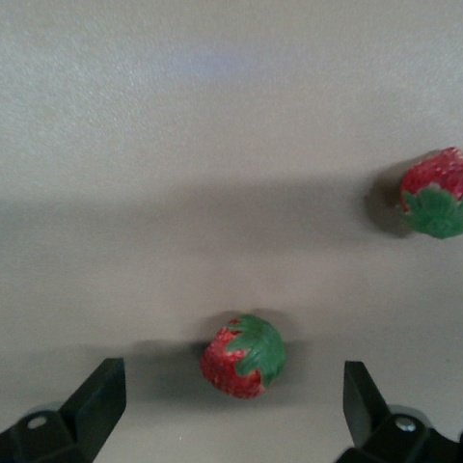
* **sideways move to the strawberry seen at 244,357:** 0.4 cm right.
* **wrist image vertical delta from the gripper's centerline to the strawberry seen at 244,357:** 1.5 cm up.
